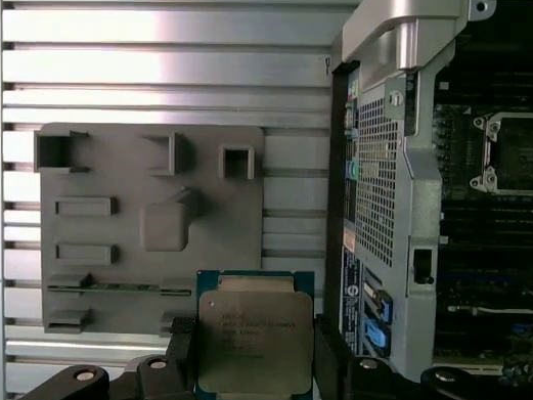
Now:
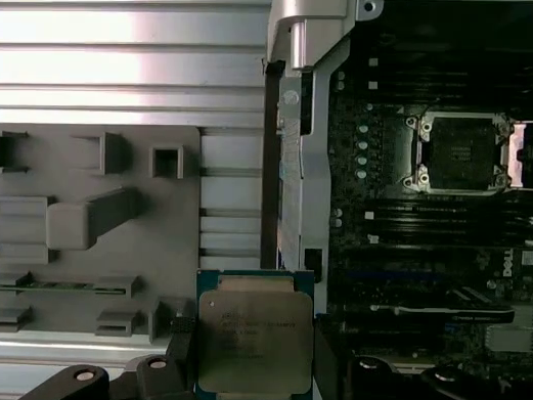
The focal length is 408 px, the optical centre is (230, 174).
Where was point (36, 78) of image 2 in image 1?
[96, 77]
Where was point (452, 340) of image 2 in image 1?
[519, 341]
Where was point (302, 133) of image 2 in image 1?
[406, 134]
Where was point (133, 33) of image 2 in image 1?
[194, 32]
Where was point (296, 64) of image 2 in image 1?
[402, 65]
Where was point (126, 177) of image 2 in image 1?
[186, 177]
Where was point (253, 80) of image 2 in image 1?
[316, 80]
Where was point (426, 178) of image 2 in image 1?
[493, 179]
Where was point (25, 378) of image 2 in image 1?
hidden
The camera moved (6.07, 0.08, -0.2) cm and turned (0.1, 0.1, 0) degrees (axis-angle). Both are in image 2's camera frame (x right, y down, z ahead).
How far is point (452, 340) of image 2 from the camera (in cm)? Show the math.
In image 1: (519, 341)
Lens distortion: small
With the camera's turn undone = (519, 341) rotated by (-0.1, -0.1, 0) degrees = (518, 342)
Disparity in x = 518 - 452 = 66 px
Pixels from centre = 518 - 230 = 288 px
Depth = (focal length * move right - pixels from centre * move ahead) / disparity = (408 * 6.07 - 288 * (-0.2)) / 66 = (2476.56 - (-57.6)) / 66 = 2534.16 / 66 = 38.4 cm
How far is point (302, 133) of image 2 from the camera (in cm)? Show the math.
In image 1: (406, 134)
Lens distortion: small
With the camera's turn undone = (406, 134) rotated by (-0.1, -0.1, 0) degrees = (405, 135)
Disparity in x = 405 - 302 = 103 px
Pixels from centre = 405 - 230 = 175 px
Depth = (focal length * move right - pixels from centre * move ahead) / disparity = (408 * 6.07 - 175 * (-0.2)) / 103 = (2476.56 - (-35)) / 103 = 2511.56 / 103 = 24.4 cm
